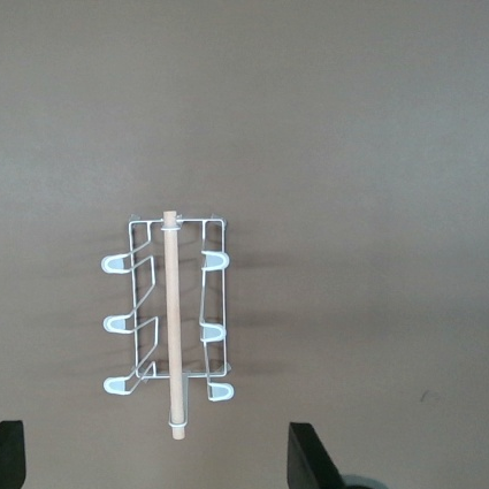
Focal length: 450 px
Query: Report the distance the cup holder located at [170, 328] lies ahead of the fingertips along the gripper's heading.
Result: 31.0cm
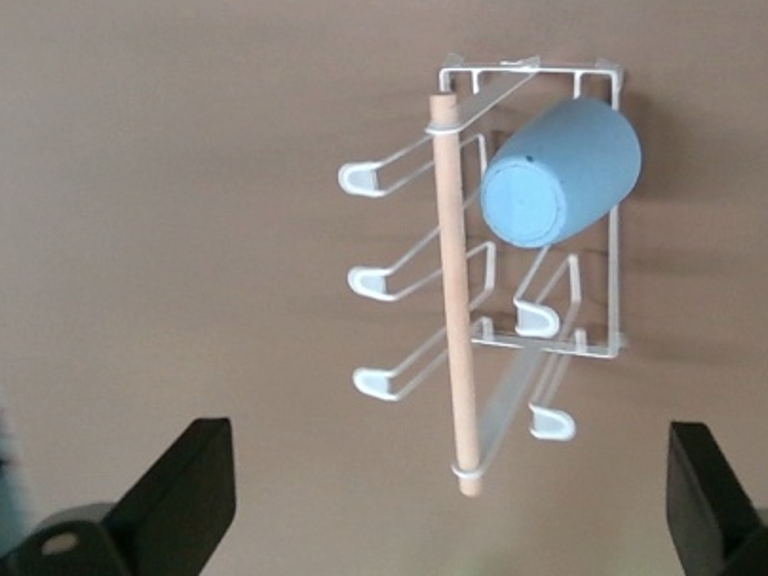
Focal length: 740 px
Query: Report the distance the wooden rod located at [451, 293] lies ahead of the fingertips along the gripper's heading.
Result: 24.9cm
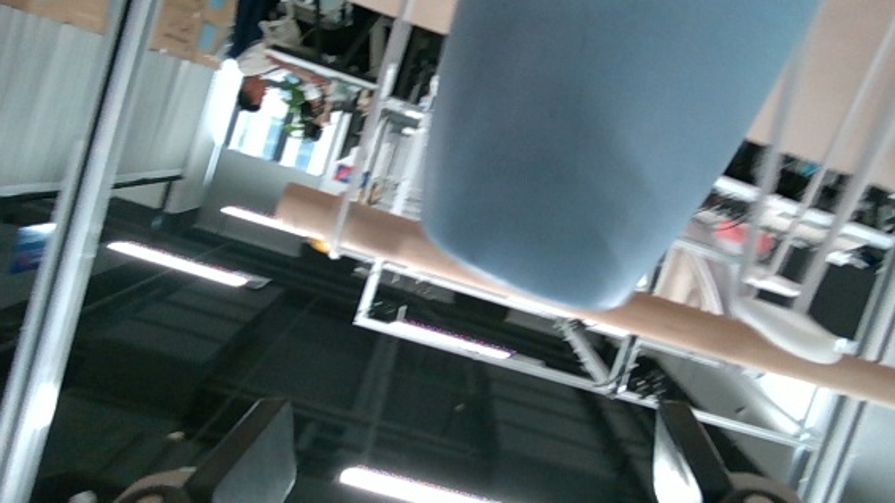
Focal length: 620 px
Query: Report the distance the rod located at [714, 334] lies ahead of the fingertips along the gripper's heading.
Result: 2.9cm
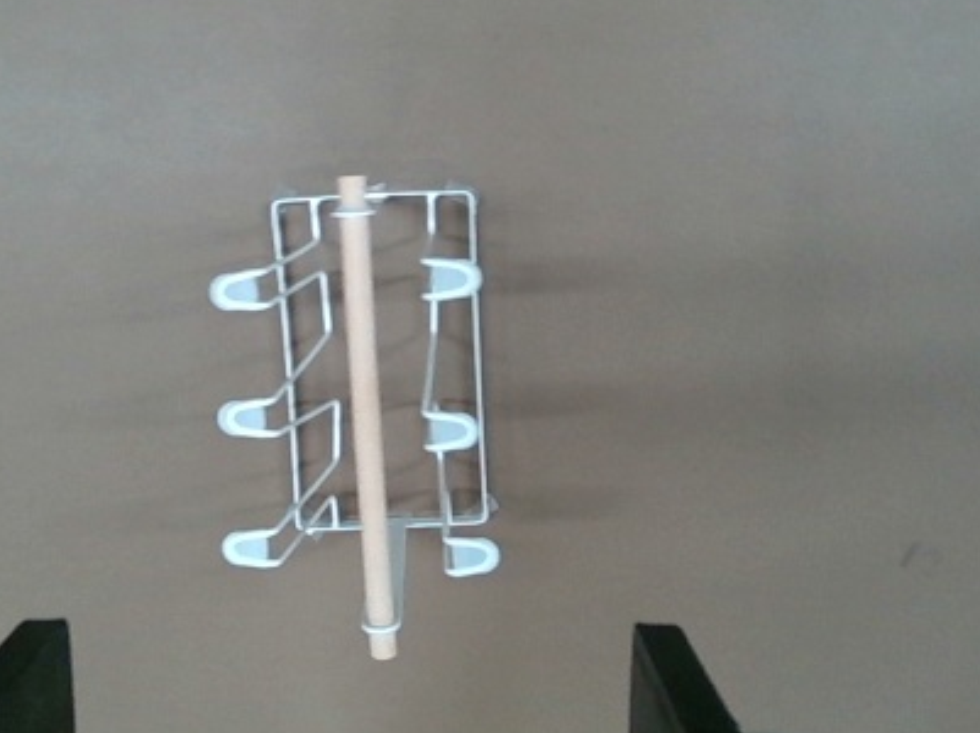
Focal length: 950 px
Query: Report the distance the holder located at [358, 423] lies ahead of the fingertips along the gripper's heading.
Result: 31.0cm
